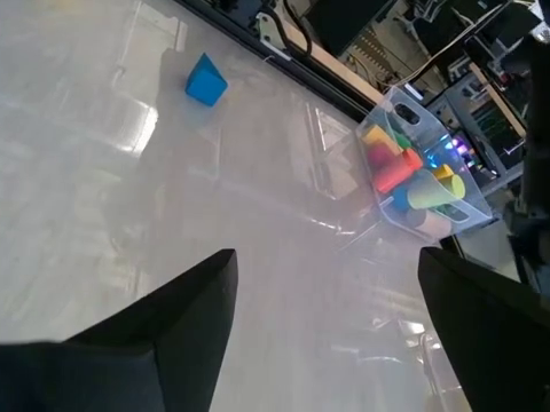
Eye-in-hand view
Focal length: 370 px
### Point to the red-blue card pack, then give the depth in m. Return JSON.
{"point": null, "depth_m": null}

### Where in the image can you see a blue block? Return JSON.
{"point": [205, 84]}

